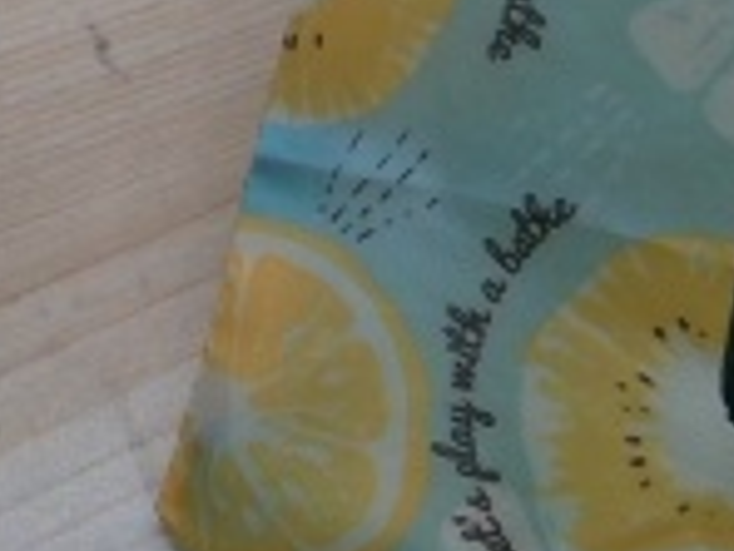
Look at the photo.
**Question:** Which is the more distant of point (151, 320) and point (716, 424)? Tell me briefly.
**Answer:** My answer is point (151, 320).

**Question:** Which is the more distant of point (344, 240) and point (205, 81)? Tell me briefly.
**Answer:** My answer is point (205, 81).

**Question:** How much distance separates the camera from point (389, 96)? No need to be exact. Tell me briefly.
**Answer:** About 143 mm from the camera.

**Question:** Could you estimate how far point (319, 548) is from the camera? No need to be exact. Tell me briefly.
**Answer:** Estimated at 147 mm.

